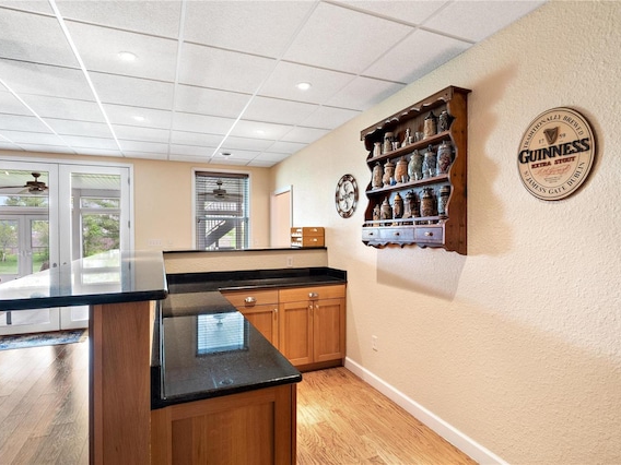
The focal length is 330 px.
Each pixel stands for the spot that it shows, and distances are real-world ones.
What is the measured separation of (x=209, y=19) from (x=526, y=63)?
165 cm

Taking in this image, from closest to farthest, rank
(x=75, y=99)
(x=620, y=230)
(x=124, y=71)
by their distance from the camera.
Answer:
(x=620, y=230), (x=124, y=71), (x=75, y=99)

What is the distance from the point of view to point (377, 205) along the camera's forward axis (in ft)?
9.27

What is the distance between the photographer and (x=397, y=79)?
2.45 meters

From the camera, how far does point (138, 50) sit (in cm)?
198

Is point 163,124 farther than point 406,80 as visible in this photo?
Yes

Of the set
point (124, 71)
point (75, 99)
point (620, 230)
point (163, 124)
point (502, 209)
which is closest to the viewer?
point (620, 230)

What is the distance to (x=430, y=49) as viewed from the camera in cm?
205

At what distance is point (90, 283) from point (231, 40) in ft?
5.23

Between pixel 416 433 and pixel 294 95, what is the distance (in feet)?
8.68

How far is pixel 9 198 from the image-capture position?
14.2 feet

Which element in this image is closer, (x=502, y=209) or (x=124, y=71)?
(x=502, y=209)

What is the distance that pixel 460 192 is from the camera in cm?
207

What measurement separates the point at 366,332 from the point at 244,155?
300cm

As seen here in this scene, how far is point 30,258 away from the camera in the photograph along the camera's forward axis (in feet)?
14.4

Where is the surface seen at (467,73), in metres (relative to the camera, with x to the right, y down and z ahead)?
(0.96, -0.98, 2.08)

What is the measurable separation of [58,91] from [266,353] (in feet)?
8.68

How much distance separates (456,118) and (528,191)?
2.03 ft

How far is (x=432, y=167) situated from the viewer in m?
2.20

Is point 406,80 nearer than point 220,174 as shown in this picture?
Yes

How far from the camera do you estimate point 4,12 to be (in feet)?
5.33

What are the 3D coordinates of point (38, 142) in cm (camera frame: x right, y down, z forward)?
(-328, -109, 392)

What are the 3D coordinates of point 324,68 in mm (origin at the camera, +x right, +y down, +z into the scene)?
(90, -1111, 2250)
